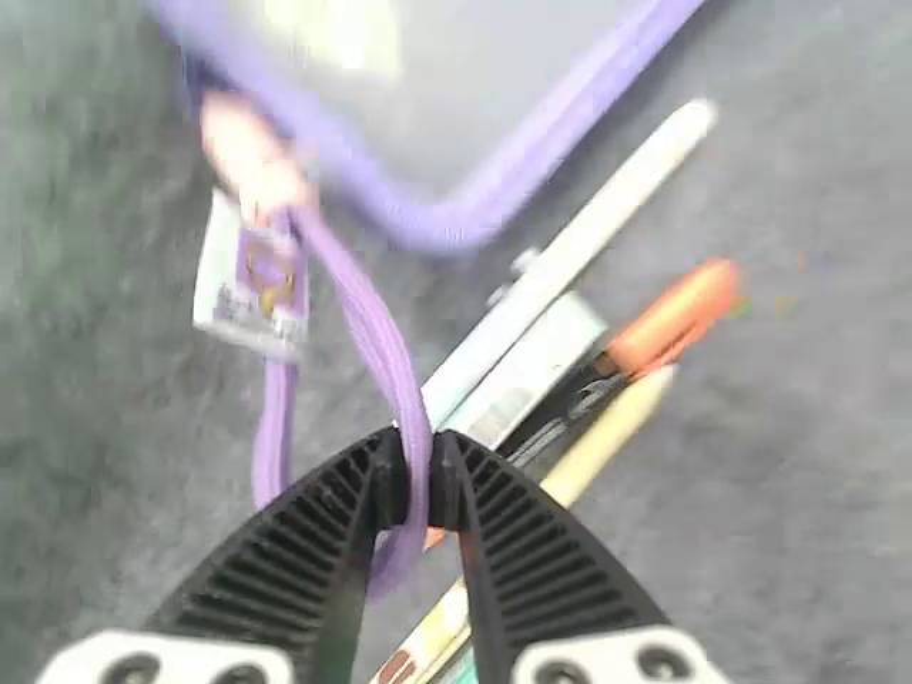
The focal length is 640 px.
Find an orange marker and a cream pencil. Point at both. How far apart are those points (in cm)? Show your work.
Orange marker: at (670, 317), depth ≈ 19.8 cm
Cream pencil: at (606, 428), depth ≈ 20.0 cm
Offset in the image plane ≈ 3.9 cm
Depth offset = 20.0 - 19.8 = 0.2 cm
Distance = √(offset in the image plane² + depth offset²) = √(3.9² + 0.2²) = 3.9 cm
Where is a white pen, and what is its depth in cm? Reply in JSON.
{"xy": [599, 214], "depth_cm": 19.7}
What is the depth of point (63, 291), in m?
0.197
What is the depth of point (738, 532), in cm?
20.9
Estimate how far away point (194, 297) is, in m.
0.199
